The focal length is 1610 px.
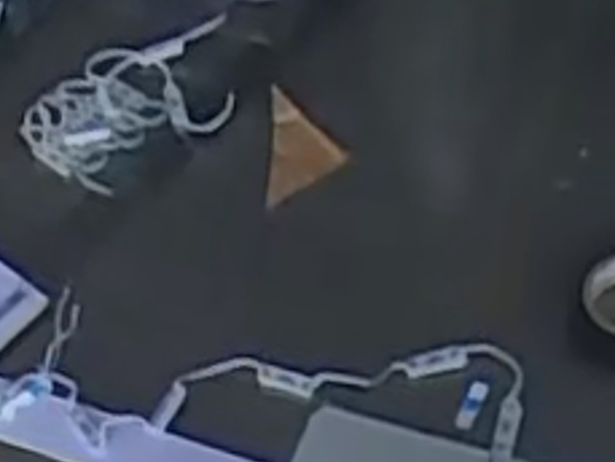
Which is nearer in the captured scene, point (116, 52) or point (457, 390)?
point (457, 390)

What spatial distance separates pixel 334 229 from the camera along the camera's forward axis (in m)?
0.834

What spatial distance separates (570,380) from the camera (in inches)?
29.09

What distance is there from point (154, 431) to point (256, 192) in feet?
0.526

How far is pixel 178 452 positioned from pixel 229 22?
0.269 meters

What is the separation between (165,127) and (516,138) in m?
0.189

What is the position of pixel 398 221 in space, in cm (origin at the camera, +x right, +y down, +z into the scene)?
(4.7, -0.5, 83.7)

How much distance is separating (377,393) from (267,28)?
0.245 meters

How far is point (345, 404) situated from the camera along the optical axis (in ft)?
2.418

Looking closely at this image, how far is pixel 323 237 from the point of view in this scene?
2.749 feet

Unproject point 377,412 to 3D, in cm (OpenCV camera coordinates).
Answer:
(3.1, 8.2, 73.7)

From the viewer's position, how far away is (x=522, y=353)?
0.747 meters

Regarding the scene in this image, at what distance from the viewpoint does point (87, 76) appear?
0.860 metres

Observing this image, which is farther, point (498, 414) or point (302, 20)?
point (302, 20)

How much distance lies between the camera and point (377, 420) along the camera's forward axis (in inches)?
28.88

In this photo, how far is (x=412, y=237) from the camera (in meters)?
0.843

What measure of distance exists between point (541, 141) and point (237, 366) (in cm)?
22.3

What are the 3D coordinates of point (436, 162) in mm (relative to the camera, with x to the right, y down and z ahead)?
(68, -36, 856)

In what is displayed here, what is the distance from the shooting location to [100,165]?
0.842 metres

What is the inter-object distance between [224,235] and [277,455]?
147mm
